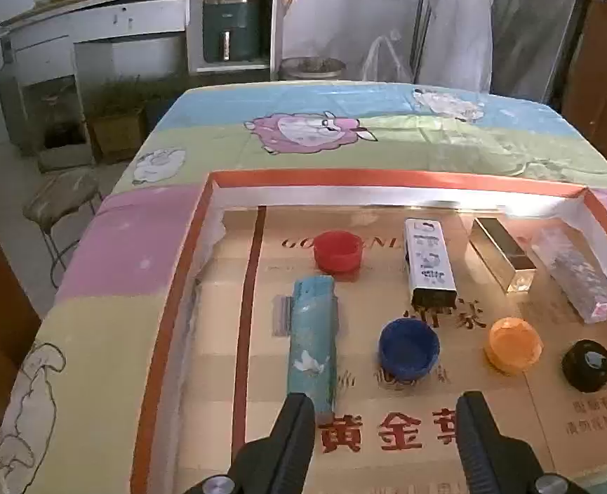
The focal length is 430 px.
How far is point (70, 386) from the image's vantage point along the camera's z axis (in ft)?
0.661

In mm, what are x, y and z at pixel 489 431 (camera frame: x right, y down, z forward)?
(42, 43, 87)

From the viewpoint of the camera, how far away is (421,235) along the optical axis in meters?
0.269

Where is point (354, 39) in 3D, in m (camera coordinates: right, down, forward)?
(0.197, -0.981, 1.863)

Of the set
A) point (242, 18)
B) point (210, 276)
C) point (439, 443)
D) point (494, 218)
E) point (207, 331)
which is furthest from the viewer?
point (242, 18)

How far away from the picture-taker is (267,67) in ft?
5.195

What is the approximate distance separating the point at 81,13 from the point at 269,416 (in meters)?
1.737

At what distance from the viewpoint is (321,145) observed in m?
0.406

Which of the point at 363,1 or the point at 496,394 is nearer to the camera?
the point at 496,394

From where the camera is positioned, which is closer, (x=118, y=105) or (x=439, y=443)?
(x=439, y=443)

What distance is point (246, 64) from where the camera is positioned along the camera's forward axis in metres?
1.577

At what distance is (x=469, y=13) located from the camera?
3.796 feet

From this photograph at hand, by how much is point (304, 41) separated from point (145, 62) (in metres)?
0.729

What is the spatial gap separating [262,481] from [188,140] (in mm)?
400

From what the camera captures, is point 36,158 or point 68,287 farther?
point 36,158

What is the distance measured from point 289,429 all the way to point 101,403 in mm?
146

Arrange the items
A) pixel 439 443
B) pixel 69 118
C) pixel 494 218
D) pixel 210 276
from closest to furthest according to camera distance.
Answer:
1. pixel 439 443
2. pixel 210 276
3. pixel 494 218
4. pixel 69 118

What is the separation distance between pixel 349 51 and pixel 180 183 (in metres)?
1.798

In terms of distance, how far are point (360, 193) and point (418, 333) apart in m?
0.134

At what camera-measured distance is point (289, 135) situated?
42.4 centimetres

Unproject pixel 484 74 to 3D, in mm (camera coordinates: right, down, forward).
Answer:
(576, -595, 1274)

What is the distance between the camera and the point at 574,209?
30.1 centimetres

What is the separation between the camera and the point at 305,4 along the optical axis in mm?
1749
